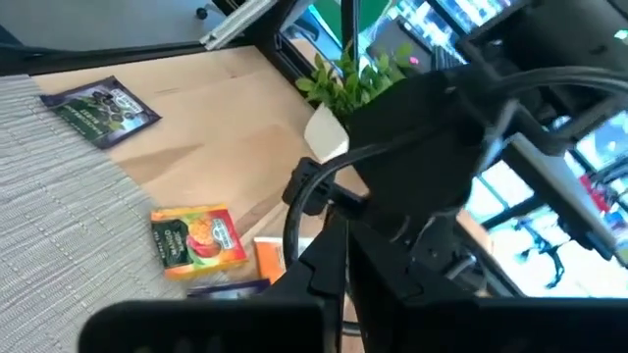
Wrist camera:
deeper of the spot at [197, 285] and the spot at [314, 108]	spot at [314, 108]
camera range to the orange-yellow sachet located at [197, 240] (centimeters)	28.0
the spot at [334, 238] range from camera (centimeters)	8.7
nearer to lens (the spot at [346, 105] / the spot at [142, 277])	spot at [142, 277]
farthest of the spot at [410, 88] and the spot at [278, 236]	spot at [278, 236]
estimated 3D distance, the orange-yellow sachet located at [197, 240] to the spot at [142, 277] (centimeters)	5.3
